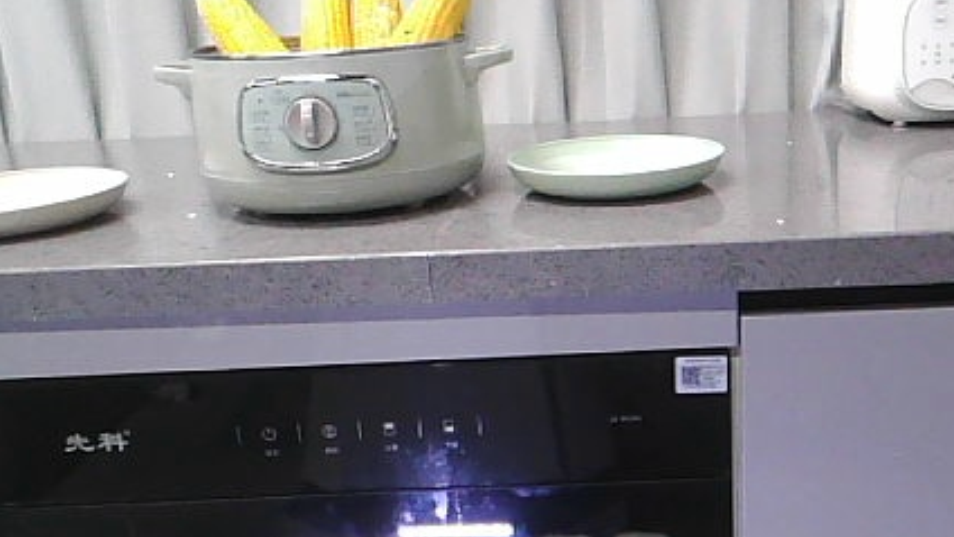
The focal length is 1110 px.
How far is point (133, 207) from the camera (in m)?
1.01
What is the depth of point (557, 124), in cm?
139.6
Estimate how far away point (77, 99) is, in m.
1.42
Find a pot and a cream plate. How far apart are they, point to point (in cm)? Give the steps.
Pot: at (333, 129), depth ≈ 86.4 cm
Cream plate: at (663, 171), depth ≈ 92.3 cm
Difference across the image ≈ 26.0 cm
Depth difference = 92.3 - 86.4 = 5.9 cm
Distance = √(difference across the image² + depth difference²) = √(26.0² + 5.9²) = 26.7 cm
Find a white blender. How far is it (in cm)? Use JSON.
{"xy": [943, 32], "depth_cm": 116.7}
